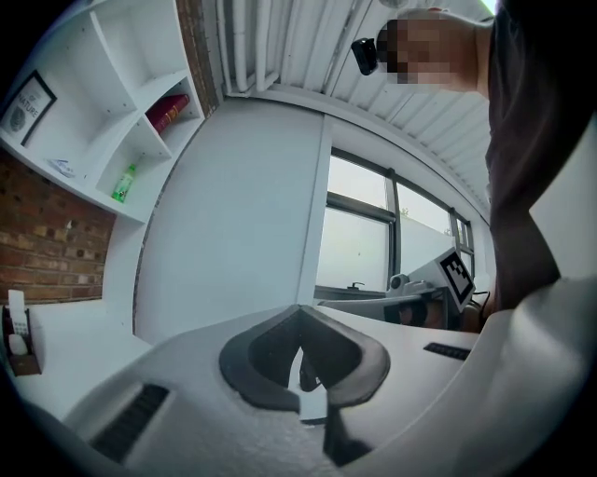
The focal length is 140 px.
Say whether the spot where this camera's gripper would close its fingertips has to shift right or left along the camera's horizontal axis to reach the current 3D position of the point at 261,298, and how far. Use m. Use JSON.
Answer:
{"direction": "left", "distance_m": 0.220}

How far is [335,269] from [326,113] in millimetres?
1543

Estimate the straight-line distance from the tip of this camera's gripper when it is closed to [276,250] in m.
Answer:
0.729

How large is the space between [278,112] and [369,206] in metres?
1.300

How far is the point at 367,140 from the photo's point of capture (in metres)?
1.239

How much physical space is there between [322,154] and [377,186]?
90.6 cm

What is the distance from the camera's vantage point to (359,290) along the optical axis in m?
1.165

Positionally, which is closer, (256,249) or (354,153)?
(256,249)

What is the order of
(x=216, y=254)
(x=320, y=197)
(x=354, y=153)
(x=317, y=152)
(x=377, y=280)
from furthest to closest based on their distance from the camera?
(x=354, y=153)
(x=377, y=280)
(x=317, y=152)
(x=320, y=197)
(x=216, y=254)

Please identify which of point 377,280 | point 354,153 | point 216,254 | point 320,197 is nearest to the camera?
point 216,254

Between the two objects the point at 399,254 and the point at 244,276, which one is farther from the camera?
the point at 399,254

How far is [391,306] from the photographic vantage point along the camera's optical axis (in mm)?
109

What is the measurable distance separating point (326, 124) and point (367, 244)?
123.2cm

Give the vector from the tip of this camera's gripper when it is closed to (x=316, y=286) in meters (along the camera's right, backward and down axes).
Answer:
(0.135, -0.970, 0.347)

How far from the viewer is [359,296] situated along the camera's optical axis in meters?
1.129

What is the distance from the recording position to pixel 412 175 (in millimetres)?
1509

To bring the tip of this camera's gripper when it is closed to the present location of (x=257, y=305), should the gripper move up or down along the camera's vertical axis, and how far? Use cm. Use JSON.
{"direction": "down", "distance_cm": 34.0}

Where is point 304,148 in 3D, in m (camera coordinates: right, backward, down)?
(0.046, -1.022, -0.709)

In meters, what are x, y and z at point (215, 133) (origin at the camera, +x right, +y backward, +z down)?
(-0.685, -0.910, -0.854)

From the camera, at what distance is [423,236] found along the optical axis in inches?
58.68

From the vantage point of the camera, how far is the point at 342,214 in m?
1.291

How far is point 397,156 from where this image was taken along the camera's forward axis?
1.321 metres

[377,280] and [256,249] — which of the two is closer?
[256,249]

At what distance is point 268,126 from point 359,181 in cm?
110.7

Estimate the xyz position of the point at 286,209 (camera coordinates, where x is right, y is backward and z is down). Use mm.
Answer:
(-77, -889, -176)

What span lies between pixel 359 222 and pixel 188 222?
4.618 feet

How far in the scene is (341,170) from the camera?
1449 mm
